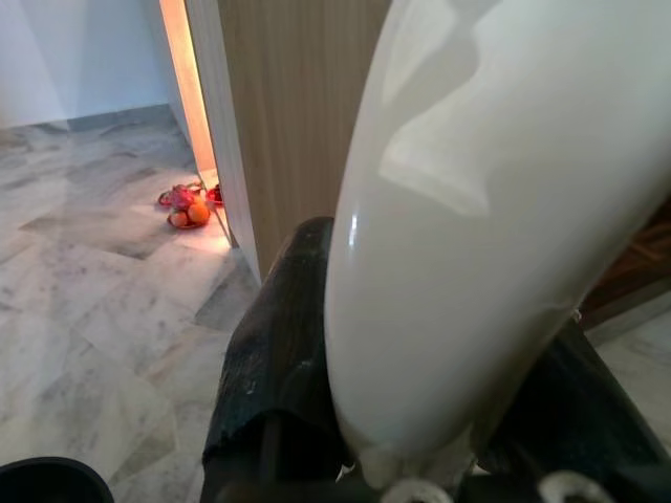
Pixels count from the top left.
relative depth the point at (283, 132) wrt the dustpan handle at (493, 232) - 32 inches
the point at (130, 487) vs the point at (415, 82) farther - The point at (130, 487)
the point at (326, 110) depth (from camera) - 35 inches
